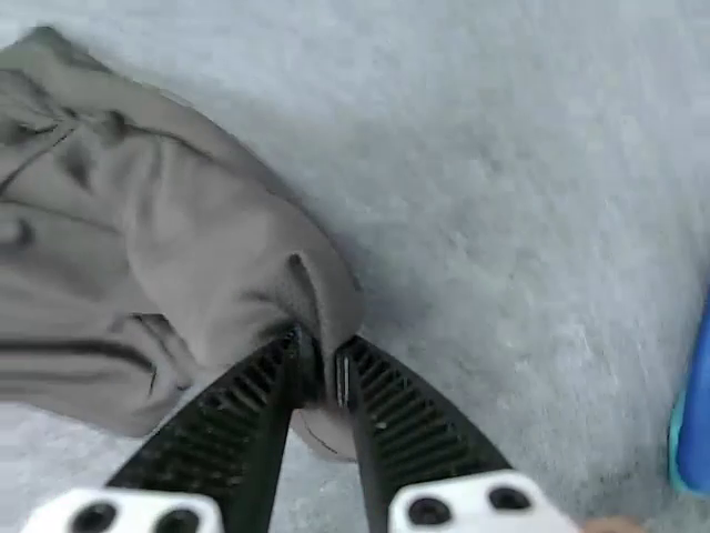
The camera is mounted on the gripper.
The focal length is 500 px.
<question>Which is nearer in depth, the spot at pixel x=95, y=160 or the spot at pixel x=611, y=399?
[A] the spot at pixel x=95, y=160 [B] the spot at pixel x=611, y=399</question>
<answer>A</answer>
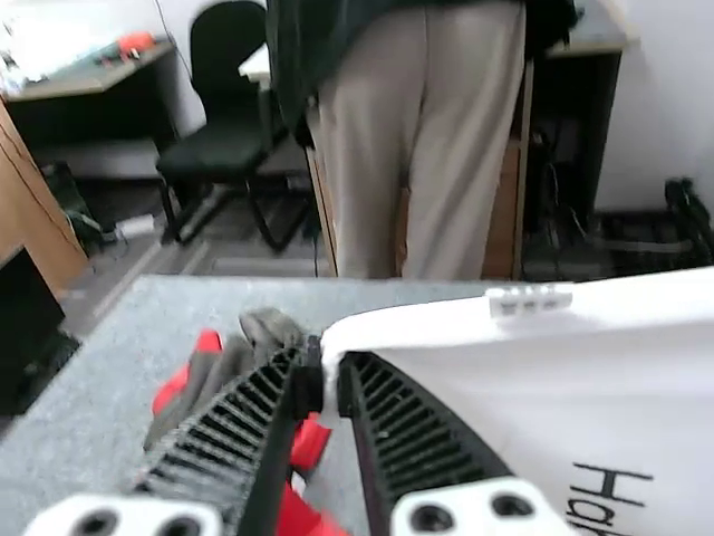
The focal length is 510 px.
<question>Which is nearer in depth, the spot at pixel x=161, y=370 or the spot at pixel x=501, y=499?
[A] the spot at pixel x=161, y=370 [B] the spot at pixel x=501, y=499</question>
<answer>B</answer>
